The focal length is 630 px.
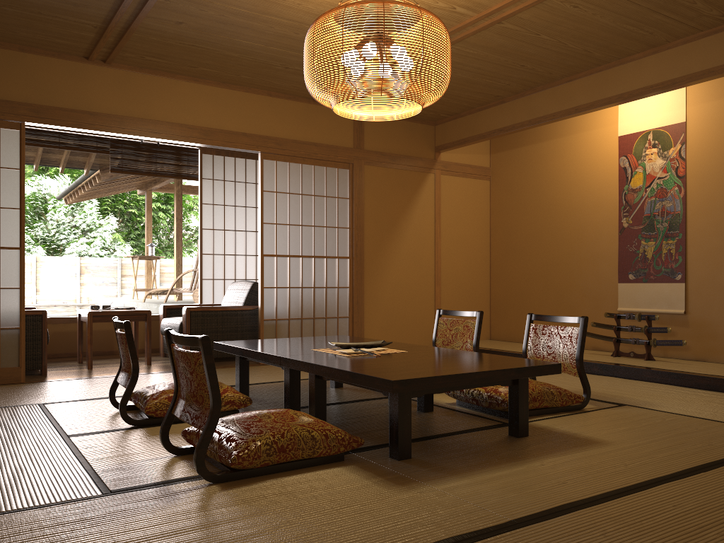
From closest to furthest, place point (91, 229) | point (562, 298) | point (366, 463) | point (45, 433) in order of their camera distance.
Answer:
point (366, 463) < point (45, 433) < point (562, 298) < point (91, 229)

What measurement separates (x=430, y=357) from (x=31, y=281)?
1058 cm

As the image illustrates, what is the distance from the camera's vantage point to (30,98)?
184 inches

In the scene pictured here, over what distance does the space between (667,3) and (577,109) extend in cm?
135

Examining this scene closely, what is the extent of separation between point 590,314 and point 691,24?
9.13 feet

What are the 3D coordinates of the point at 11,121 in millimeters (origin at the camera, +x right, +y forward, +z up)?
(-2587, 4630, 1202)

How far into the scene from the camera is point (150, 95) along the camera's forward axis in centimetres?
515

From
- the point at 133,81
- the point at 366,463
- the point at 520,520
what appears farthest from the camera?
the point at 133,81

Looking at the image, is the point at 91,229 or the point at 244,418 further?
the point at 91,229

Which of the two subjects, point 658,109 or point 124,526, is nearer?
point 124,526

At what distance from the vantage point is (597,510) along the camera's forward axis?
2.02 meters

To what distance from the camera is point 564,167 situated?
639cm

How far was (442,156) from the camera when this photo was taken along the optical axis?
6877 millimetres

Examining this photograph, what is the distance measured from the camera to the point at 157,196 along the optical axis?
64.8 ft

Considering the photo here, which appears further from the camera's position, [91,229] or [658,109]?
[91,229]

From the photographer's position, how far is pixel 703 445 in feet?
9.32

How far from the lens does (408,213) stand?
21.7 feet

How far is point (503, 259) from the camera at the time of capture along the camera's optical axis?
7089 millimetres

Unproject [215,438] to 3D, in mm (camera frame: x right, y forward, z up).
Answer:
(-583, 2489, -614)

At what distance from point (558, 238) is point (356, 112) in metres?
3.45

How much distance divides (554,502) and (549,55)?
3794 millimetres

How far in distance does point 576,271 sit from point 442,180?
5.66ft

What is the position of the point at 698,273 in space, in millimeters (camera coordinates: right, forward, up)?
(2814, 5236, 84)
